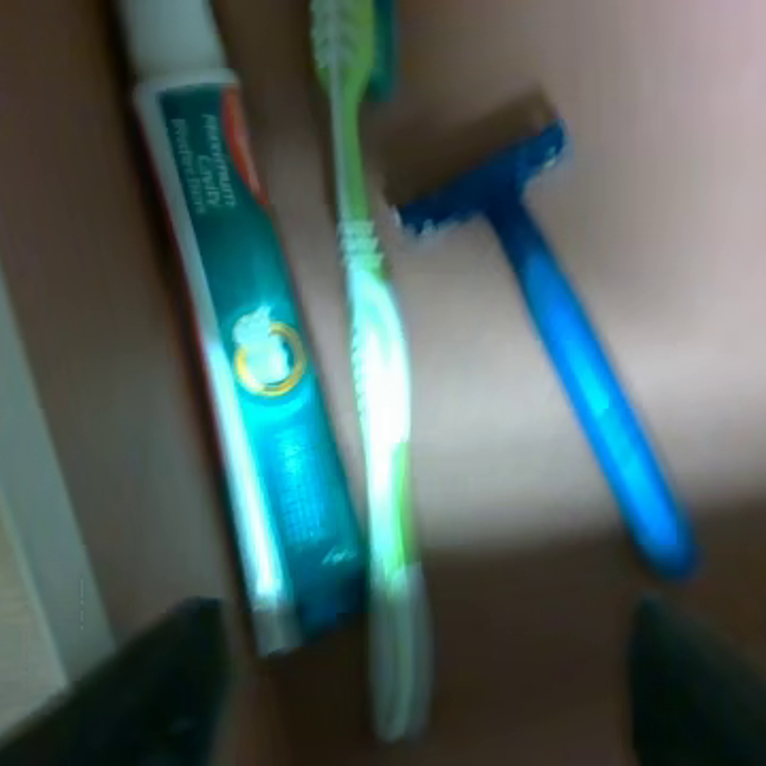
> You're looking through the wrist camera. How would you move to aim straight at the blue razor at (x=481, y=192)?
0.7 inches right, 1.7 inches up
> Gripper aimed at the green plastic toothbrush at (x=392, y=501), within 0.5 inches? Return a boolean.
false
> How far ahead of the fingertips, along the approach axis, is the green plastic toothbrush at (x=392, y=501)?
2.5 inches
